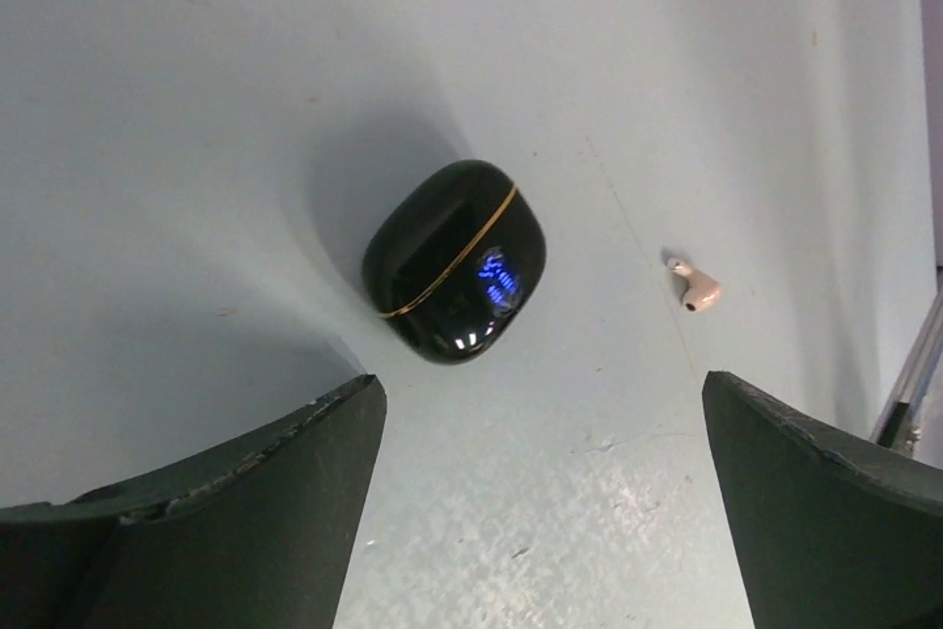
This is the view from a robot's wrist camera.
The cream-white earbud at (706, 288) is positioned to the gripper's right.
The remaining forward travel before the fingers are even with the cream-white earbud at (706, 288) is 8.9 centimeters.
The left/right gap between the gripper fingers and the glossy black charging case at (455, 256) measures 2.1 centimeters to the left.
